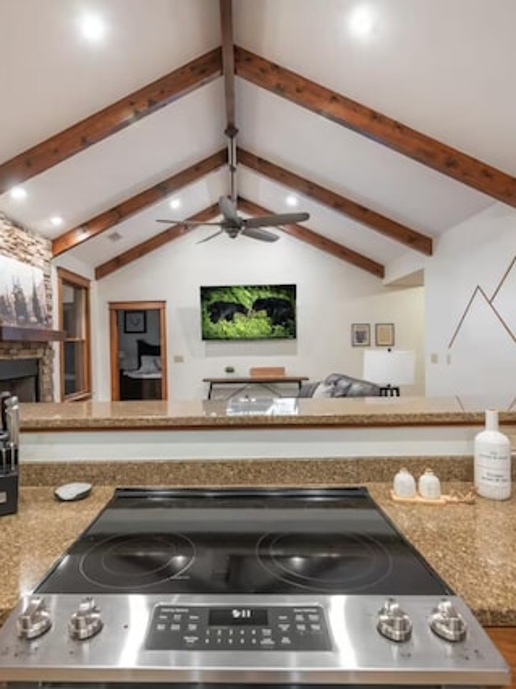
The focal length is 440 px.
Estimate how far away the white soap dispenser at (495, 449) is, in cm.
115.7
